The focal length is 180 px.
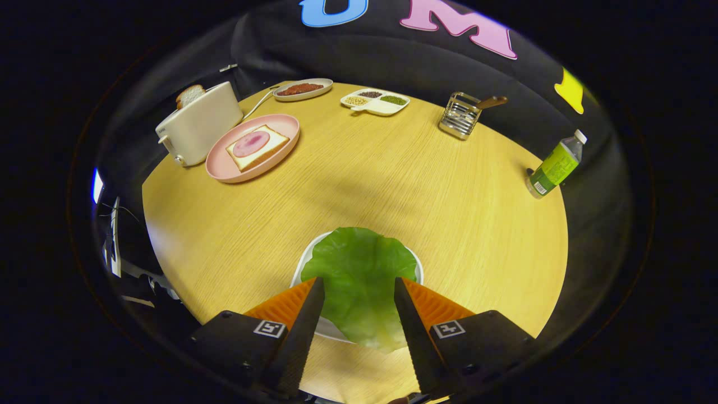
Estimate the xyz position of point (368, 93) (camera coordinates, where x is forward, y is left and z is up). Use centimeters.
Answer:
(43.2, -1.4, 38.1)

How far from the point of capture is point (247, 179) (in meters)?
0.24

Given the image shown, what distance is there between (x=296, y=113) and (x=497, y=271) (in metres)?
0.55

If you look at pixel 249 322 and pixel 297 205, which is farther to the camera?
pixel 297 205

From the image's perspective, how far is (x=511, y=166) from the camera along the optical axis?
1.021ft

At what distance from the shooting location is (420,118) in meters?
0.38

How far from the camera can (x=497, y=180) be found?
11.03 inches

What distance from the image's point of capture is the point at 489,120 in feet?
1.40

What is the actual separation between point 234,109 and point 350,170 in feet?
1.27

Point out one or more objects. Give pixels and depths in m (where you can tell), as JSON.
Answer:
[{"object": "white divided tray", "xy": [376, 102], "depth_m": 0.383}, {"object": "shallow oval dish", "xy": [303, 90], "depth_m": 0.442}, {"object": "crinkled green leaf", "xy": [359, 281], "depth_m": 0.159}, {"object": "round pink plate", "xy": [225, 168], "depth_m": 0.253}, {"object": "wire rack", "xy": [461, 116]}, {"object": "round wooden table", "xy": [392, 186], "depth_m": 0.258}]

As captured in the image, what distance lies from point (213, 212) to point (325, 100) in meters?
0.43

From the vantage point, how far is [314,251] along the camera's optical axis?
176 mm

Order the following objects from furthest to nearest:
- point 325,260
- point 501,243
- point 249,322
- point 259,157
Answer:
point 259,157, point 501,243, point 325,260, point 249,322

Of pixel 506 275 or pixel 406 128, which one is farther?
pixel 406 128

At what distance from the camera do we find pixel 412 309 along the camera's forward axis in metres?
0.10

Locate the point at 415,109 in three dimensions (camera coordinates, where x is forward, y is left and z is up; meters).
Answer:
(0.408, -0.137, 0.304)

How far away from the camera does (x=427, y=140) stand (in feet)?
1.08

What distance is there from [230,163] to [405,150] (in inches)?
12.65
